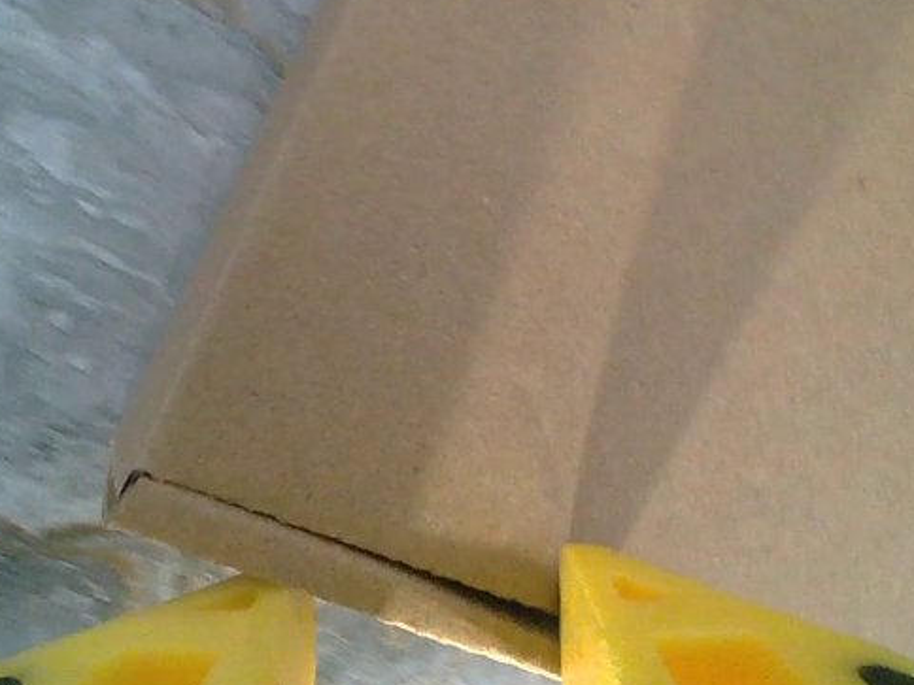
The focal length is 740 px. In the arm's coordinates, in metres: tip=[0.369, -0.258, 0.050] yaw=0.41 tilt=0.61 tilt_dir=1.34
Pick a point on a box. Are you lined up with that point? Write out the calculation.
Box: pixel (612, 238)
Where the gripper would land if lowered straight down: (429, 598)
Offset right in the image ≈ 0.023 m
Offset up in the image ≈ 0.046 m
Image right, in the arm's axes = (cos(yaw), sin(yaw)) = (cos(0.41), sin(0.41)) = (0.917, 0.399)
Image up, in the arm's axes = (-sin(yaw), cos(yaw)) = (-0.399, 0.917)
Move = offset right × image right + offset up × image up = 0.023 × (0.917, 0.399) + 0.046 × (-0.399, 0.917) = (0.003, 0.051) m
Goal = tip + move = (0.369, -0.258) + (0.003, 0.051) = (0.372, -0.207) m
Distance to move = √(0.003² + 0.051²) = 0.051 m
Lined up (within 0.02 m)? 0.051 ≥ 0.02, so no
